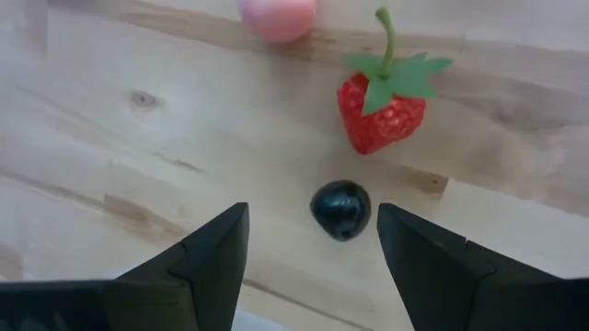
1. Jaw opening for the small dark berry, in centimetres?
2.5
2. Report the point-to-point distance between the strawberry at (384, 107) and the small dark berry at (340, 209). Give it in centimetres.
4.6
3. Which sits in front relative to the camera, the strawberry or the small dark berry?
strawberry
